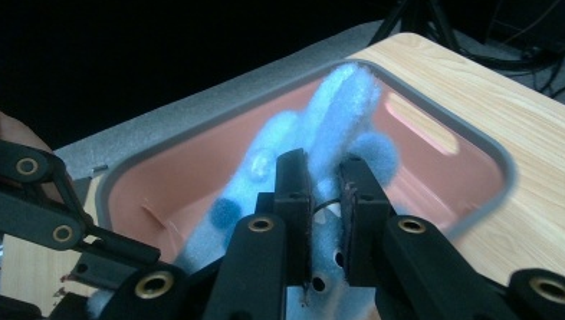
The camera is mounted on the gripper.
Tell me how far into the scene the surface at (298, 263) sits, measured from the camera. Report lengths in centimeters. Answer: 8 cm.
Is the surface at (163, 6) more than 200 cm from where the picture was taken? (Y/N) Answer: N.
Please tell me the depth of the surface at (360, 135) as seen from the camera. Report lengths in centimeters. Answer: 10 cm.
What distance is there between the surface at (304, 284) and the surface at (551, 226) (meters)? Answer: 0.29 m.
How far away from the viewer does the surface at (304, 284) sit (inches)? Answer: 3 in.
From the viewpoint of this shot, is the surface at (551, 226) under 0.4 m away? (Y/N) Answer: Y.
